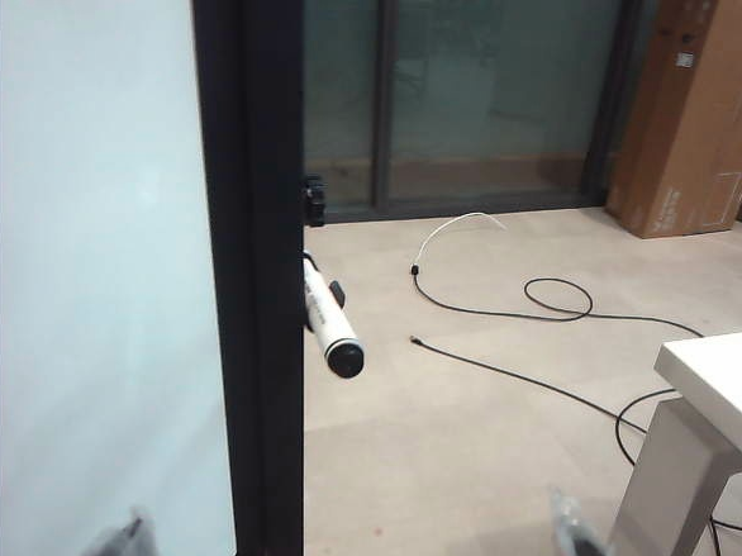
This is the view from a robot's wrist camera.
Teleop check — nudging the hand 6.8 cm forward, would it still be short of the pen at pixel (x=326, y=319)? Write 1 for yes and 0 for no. 1
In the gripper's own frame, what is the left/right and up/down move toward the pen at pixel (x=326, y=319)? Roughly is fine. left: 3 cm / down: 5 cm
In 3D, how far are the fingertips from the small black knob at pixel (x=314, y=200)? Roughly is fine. 17 cm
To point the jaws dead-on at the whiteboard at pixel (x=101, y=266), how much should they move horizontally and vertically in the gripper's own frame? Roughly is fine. left: 12 cm / down: 3 cm
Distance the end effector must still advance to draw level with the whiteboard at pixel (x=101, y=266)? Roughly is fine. 14 cm
